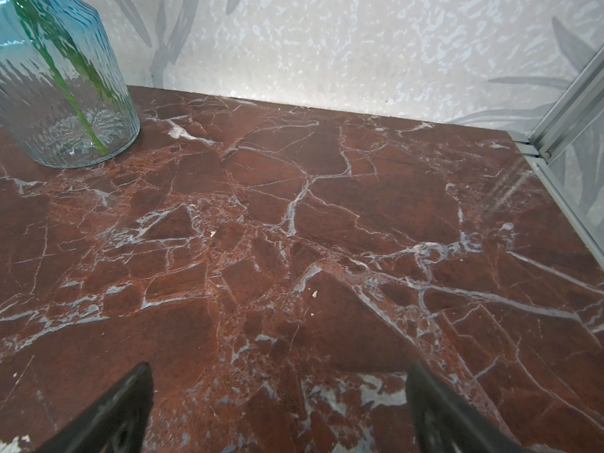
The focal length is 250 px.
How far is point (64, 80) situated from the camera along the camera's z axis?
0.678 feet

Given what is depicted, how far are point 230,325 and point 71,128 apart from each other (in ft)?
0.784

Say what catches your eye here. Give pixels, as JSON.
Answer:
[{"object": "blue glass vase", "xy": [41, 91]}]

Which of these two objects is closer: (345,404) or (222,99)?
(345,404)

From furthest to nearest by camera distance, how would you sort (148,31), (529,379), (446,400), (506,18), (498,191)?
(148,31) → (506,18) → (498,191) → (529,379) → (446,400)

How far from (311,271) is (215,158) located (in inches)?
6.75

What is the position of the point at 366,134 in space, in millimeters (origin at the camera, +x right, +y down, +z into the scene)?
(83, -113, 348)

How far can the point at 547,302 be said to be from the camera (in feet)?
0.728

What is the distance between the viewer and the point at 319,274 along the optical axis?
0.213m

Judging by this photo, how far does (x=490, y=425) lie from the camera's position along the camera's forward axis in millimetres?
71

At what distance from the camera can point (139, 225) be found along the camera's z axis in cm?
22.0

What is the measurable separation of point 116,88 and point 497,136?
479 mm

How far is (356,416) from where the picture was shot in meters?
0.156

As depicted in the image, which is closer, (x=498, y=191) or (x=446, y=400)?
(x=446, y=400)

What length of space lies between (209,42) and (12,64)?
0.798 ft

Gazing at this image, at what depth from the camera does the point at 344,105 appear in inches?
15.98

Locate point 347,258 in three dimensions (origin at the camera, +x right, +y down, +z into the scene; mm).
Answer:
(38, 26, 226)

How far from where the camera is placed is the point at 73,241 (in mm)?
203
